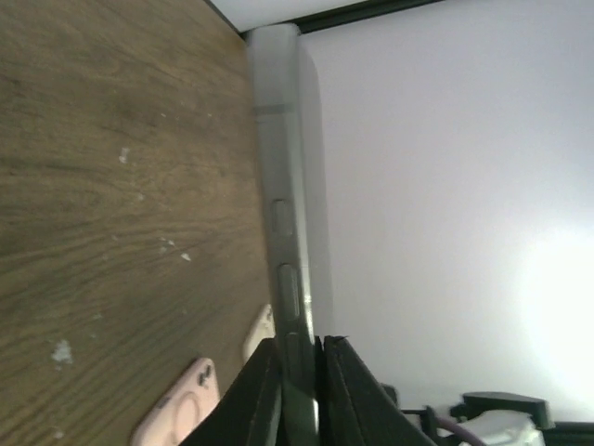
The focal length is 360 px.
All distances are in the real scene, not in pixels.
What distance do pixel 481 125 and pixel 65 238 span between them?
2.674 ft

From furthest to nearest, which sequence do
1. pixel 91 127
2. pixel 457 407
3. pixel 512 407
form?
1. pixel 457 407
2. pixel 512 407
3. pixel 91 127

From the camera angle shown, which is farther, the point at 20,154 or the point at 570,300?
the point at 570,300

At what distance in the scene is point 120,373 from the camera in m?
0.335

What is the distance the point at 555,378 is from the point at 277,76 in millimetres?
1040

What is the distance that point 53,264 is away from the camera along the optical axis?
28.1 cm

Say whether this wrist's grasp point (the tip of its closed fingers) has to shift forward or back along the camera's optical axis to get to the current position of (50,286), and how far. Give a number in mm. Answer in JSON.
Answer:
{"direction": "forward", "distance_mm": 182}

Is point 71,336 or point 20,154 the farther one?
point 71,336

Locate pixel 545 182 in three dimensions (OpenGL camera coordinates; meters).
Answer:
(0.534, 0.095, -0.785)

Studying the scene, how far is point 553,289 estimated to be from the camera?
80.6 cm

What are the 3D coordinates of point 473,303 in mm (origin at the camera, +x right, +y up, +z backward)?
(407, -181, -851)

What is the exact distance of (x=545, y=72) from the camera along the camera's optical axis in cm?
76.1

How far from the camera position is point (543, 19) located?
29.53 inches

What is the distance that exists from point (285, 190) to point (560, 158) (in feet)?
2.992

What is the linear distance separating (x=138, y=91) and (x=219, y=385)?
1.308 feet

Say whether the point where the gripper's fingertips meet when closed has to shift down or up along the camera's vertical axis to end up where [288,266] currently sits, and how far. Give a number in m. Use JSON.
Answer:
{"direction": "up", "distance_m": 0.027}

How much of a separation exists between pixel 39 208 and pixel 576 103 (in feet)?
3.105

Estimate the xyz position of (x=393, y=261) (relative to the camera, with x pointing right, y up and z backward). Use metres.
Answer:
(0.223, -0.085, -0.881)

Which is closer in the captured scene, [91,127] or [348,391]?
[348,391]

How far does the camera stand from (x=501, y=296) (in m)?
0.834

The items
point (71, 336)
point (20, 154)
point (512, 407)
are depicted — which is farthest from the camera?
point (512, 407)

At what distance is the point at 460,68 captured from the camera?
31.39 inches

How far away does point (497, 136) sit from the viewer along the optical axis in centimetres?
79.7

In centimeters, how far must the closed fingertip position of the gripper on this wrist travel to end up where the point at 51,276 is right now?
26.6

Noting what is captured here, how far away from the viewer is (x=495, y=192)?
0.812 metres

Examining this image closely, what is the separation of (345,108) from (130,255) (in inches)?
25.37

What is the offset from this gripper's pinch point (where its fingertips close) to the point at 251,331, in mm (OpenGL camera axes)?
(-89, -151, -550)
